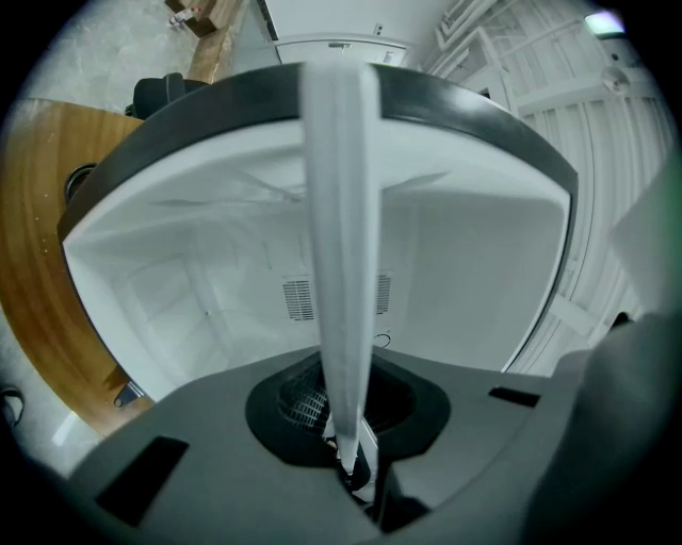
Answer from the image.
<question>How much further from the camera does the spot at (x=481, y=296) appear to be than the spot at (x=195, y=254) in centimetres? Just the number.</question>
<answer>7.9</answer>
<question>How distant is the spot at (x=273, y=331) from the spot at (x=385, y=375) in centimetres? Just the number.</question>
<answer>30.5</answer>
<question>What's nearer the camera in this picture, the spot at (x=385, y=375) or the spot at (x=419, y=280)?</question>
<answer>spot at (x=385, y=375)</answer>
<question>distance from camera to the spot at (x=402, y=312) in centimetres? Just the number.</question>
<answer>31.4</answer>
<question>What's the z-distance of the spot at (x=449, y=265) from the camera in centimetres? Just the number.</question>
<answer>27.5</answer>
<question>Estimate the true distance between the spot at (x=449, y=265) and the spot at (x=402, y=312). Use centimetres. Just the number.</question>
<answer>13.1</answer>
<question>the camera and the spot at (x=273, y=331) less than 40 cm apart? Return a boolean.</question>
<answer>true</answer>
